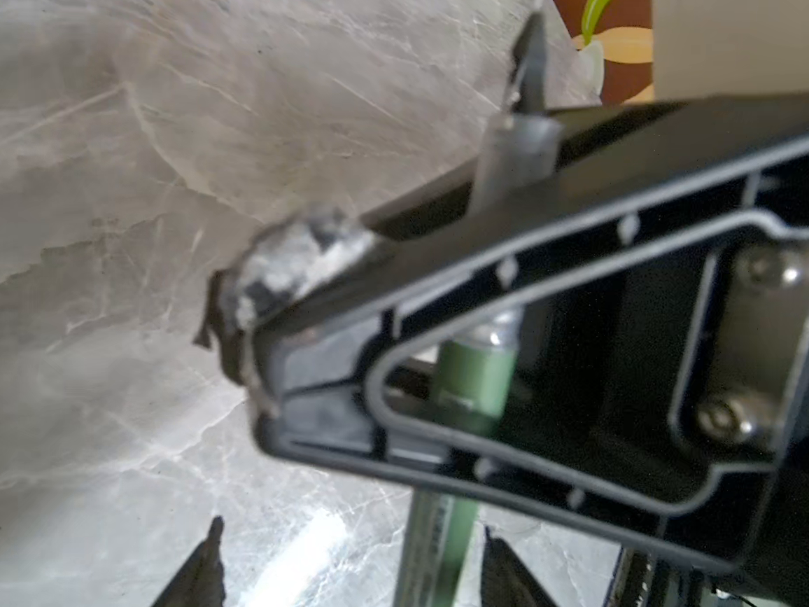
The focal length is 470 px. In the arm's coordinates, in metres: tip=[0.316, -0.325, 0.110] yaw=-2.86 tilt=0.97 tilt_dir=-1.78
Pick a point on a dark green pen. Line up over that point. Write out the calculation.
Dark green pen: pixel (425, 579)
Where the gripper would land: (347, 575)
Offset right in the picture: about -0.001 m
Offset up in the picture: about 0.002 m
Picture right, in the arm's axes = (cos(yaw), sin(yaw)) = (cos(-2.86), sin(-2.86)) = (-0.961, -0.278)
Picture up, in the arm's axes = (-sin(yaw), cos(yaw)) = (0.278, -0.961)
Move = offset right * picture right + offset up * picture up = -0.001 * (-0.961, -0.278) + 0.002 * (0.278, -0.961) = (0.002, -0.002) m
Goal = tip + move = (0.316, -0.325) + (0.002, -0.002) = (0.318, -0.327) m
Length of the move = sqrt(0.002^2 + (-0.002)^2) = 0.003 m
Lined up before moving (within 0.02 m)? 0.003 < 0.02, so yes
